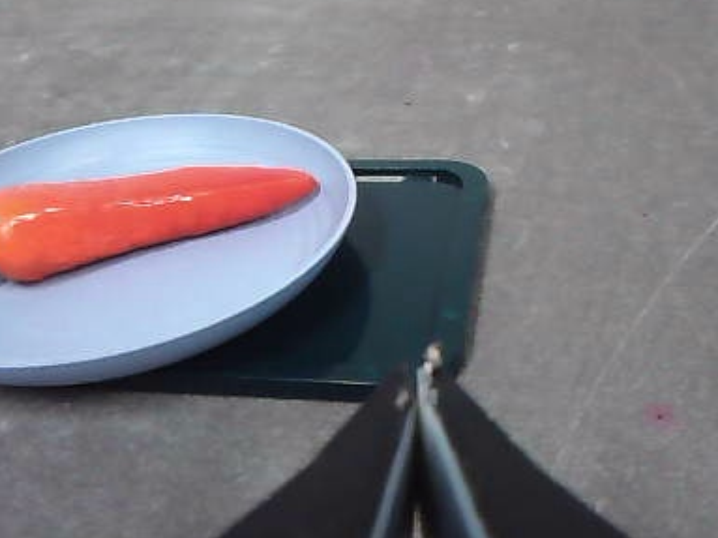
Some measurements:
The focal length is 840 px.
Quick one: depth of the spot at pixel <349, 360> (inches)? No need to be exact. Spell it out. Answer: Twelve inches
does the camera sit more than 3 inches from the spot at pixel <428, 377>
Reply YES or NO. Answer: YES
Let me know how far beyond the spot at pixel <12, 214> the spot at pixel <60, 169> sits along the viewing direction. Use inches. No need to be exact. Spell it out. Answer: Three inches
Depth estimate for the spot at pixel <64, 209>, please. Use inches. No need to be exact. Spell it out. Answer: Fourteen inches
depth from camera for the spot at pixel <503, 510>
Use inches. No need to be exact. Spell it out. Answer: Three inches
